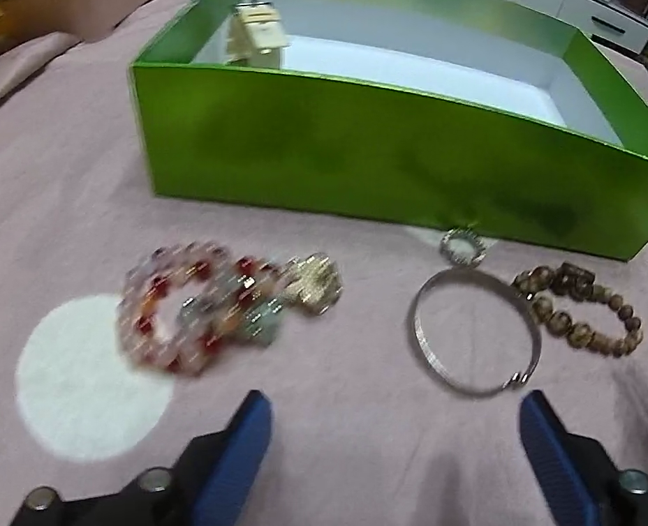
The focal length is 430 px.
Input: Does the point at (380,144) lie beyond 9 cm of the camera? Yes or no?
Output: Yes.
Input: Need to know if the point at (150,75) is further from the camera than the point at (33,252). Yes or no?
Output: No.
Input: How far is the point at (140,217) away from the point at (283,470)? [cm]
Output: Best guess: 13.2 cm.
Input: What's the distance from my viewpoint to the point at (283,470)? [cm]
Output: 13.4 cm, roughly.
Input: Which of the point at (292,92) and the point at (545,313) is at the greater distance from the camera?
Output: The point at (545,313) is the farther one.
